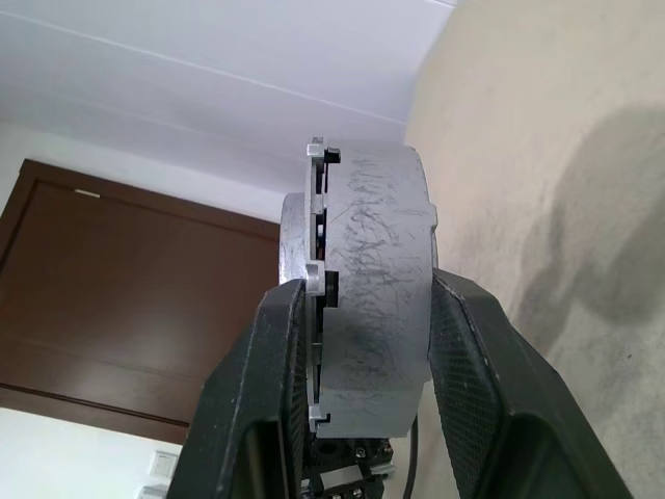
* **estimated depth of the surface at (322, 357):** 3.7 inches
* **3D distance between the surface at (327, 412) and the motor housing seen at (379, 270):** 1.6 inches
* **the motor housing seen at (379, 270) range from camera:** 3.7 inches
